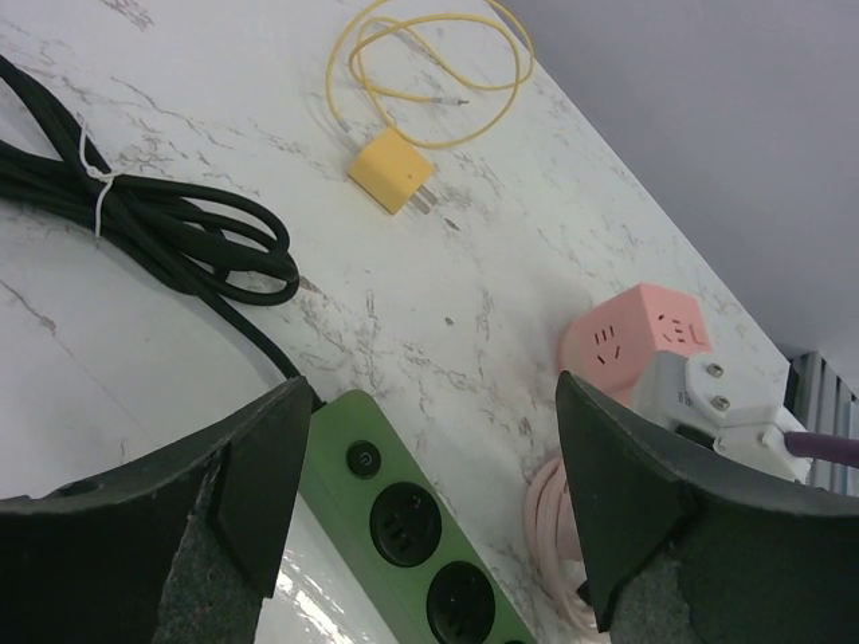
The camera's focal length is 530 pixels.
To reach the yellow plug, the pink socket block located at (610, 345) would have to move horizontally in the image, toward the left.
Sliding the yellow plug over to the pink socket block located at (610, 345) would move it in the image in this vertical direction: down.
